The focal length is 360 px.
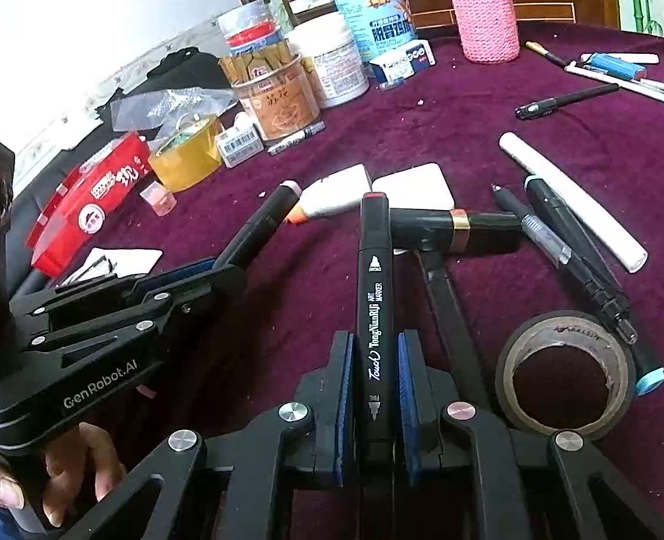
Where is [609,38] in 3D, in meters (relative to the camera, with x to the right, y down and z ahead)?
(0.383, -0.326, 0.311)

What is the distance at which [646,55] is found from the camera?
0.261 meters

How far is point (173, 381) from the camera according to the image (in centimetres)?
20.1

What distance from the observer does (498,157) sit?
23.3 cm

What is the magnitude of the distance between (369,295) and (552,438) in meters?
0.080

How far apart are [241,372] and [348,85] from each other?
0.349m

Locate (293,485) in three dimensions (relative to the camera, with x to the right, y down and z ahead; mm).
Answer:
(-10, 48, 70)

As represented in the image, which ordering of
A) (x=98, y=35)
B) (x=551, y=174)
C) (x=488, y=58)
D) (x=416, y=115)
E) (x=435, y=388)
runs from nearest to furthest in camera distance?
(x=435, y=388) → (x=551, y=174) → (x=416, y=115) → (x=488, y=58) → (x=98, y=35)

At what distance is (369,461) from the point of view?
0.093 meters

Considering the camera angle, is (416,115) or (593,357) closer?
(593,357)

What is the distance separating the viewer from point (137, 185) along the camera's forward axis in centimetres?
47.0

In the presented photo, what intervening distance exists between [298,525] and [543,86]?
40.9cm

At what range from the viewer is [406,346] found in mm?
107

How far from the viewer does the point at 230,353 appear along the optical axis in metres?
0.201

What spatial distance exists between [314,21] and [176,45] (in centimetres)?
130.9

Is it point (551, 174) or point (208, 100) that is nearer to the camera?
point (551, 174)

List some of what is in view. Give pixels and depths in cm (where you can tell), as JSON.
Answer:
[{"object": "lipstick-like tube", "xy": [455, 226], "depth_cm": 17.0}, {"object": "white pen", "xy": [572, 202], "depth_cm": 16.7}, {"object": "tape ring", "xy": [566, 372]}]

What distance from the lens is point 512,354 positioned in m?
0.123
